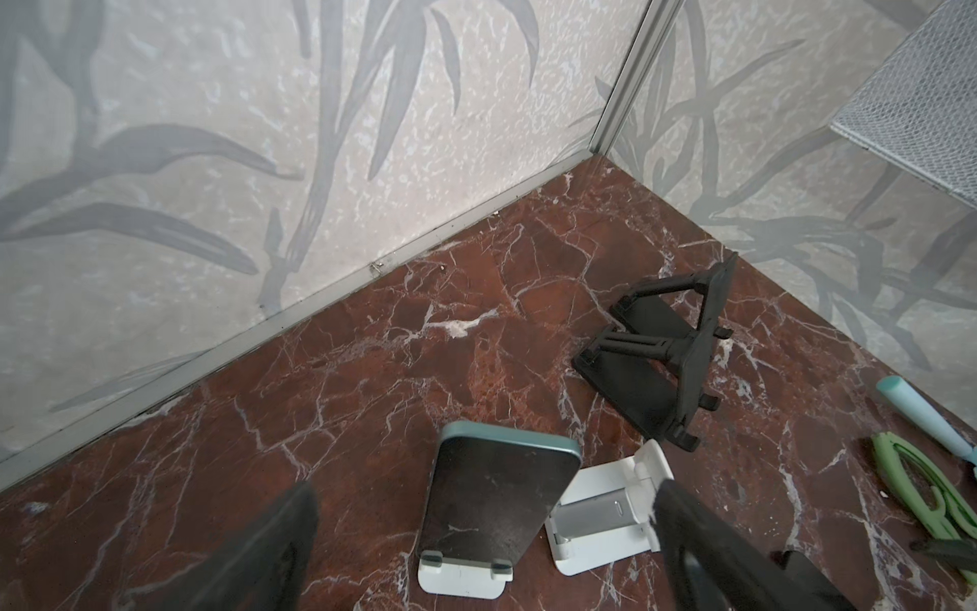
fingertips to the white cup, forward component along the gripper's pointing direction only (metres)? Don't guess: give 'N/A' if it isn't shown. N/A
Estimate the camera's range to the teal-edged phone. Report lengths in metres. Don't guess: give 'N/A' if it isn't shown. 0.204
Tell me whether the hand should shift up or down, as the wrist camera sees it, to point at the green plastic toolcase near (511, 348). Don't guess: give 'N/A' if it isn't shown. N/A
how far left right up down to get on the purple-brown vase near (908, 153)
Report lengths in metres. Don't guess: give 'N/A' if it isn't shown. N/A
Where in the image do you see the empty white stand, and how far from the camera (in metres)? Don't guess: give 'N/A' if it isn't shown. (596, 523), 0.250 meters
